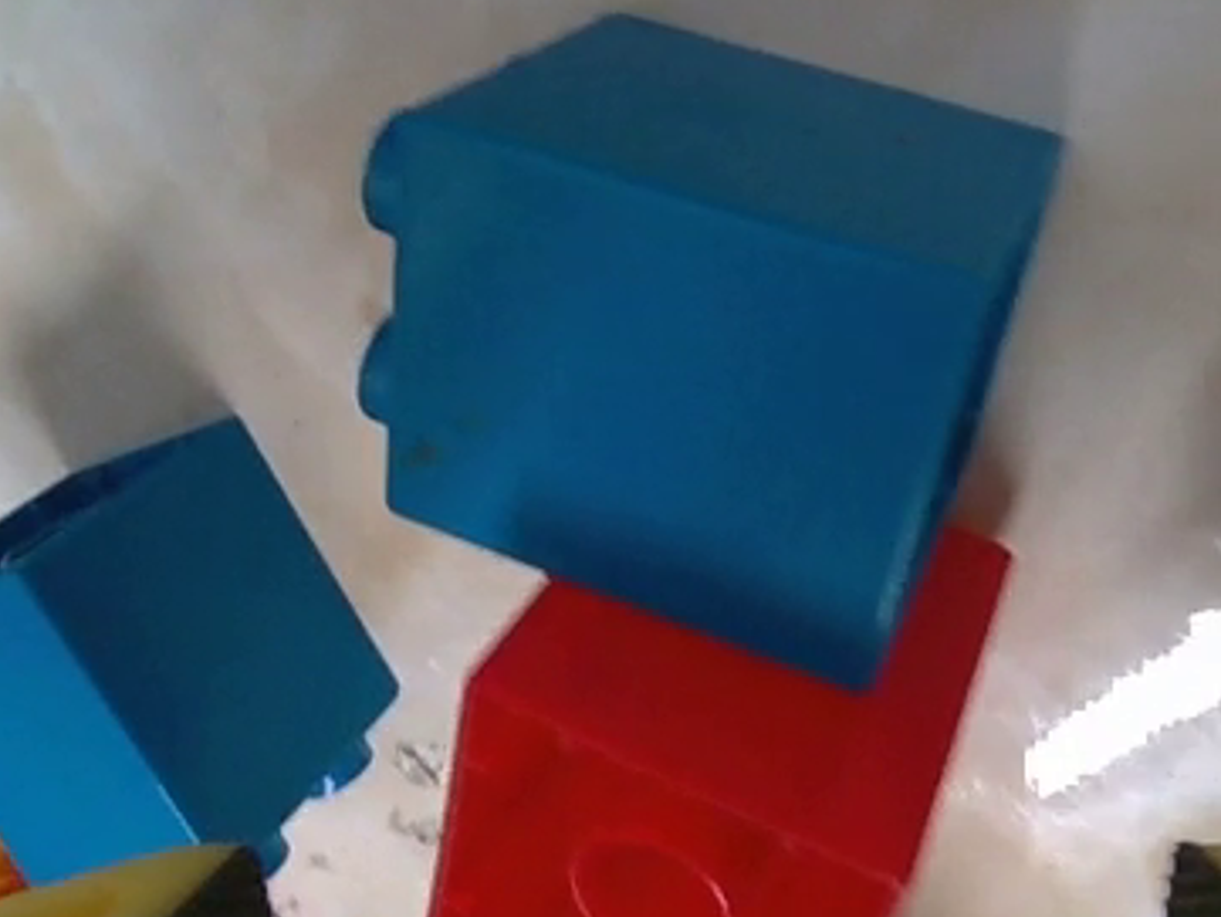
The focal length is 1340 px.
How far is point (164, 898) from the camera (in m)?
0.080
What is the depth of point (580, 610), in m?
0.094
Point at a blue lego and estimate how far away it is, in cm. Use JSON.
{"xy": [688, 350], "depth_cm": 8.3}
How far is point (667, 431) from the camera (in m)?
0.086
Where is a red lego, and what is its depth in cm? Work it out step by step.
Position in the image: (688, 817)
Edges: (464, 701), (918, 846)
Span in the image = sqrt((918 - 464)**2 + (846 - 701)**2) = 477 px
Real span ~ 3.1 cm
Depth = focal length * real span / span in the image = 1340 * 3.1 / 477 = 8.7 cm
